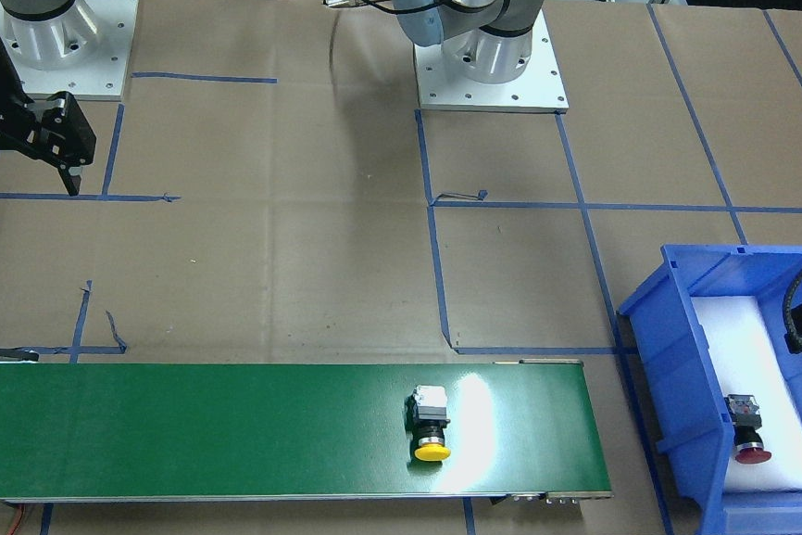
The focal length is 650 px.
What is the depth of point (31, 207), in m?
0.948
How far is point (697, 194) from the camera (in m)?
1.024
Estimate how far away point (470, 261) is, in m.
0.939
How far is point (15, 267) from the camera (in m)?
0.899
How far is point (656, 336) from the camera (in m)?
0.834
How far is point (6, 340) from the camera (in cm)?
84.1
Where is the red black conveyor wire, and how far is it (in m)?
(19, 506), 0.726 m
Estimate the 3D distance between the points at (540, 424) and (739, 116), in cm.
72.4
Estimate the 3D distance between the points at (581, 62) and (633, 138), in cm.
18.0
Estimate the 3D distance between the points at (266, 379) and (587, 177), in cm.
61.9
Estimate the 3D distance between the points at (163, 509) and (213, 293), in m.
0.285
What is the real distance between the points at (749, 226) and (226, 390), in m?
0.829
